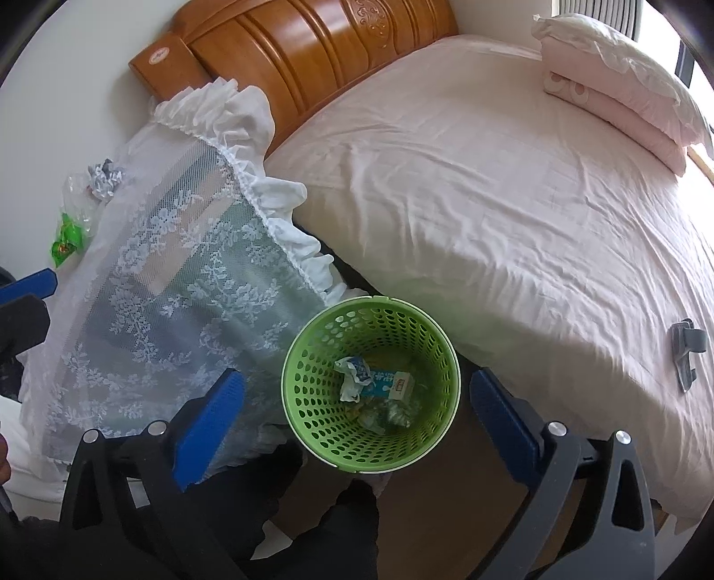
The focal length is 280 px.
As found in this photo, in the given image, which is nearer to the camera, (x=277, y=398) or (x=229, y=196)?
(x=229, y=196)

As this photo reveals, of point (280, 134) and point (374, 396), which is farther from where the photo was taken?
point (280, 134)

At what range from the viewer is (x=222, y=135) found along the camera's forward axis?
241 millimetres

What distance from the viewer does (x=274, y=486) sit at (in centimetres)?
58.5

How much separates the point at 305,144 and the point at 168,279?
1.859 ft

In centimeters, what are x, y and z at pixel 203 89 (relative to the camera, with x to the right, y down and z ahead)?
(-23.4, -31.2, 28.2)

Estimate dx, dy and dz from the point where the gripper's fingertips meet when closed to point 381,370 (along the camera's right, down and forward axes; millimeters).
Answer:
(50, 121, 419)

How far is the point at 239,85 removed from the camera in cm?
51.1

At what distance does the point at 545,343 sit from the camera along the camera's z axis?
14.16 inches

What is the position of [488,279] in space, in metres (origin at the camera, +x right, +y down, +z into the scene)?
(0.215, -0.023, 0.412)

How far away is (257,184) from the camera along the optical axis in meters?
0.289

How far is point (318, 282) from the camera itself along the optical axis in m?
0.453

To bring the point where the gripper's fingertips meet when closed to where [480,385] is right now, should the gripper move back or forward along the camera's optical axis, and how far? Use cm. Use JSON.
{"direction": "back", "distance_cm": 2.8}

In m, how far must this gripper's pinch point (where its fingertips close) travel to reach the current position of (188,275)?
0.248

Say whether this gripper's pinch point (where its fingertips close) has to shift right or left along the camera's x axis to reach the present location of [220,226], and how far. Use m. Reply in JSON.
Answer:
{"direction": "left", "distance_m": 0.156}

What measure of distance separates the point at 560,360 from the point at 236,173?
21.05 inches

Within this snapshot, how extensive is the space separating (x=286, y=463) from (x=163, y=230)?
29.58 inches

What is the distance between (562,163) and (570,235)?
234 millimetres

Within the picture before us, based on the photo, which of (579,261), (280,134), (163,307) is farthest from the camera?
(280,134)

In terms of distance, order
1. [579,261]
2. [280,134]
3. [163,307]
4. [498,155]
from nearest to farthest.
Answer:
[163,307], [579,261], [498,155], [280,134]

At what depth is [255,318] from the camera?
1.261 feet

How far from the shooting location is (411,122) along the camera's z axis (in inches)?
24.07

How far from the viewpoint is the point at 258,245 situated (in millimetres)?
336

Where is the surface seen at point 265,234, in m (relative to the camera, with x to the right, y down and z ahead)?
(-0.116, -0.076, 0.334)

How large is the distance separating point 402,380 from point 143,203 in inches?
20.69

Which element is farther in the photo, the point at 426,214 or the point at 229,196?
the point at 426,214

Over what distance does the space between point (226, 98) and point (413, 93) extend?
0.668 metres
